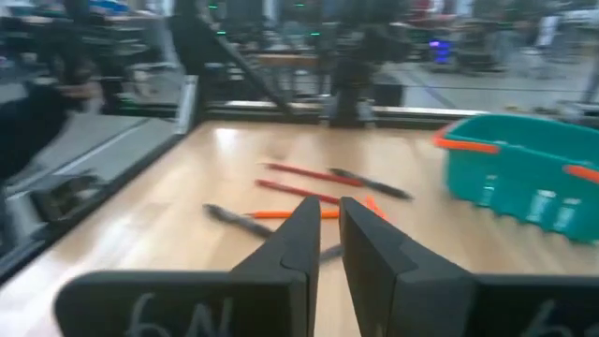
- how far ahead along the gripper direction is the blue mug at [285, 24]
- The camera can't see the blue mug from here.
